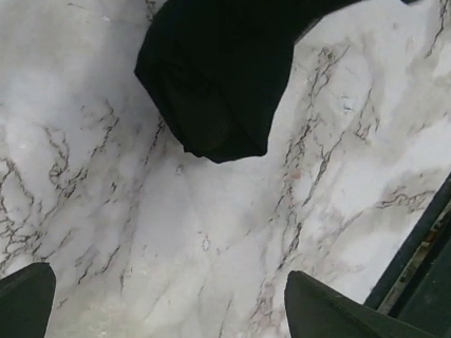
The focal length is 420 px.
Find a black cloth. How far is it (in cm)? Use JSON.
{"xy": [215, 51], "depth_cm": 15.3}
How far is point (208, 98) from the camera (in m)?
0.16
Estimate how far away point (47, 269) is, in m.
0.14
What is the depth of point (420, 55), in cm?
23.8
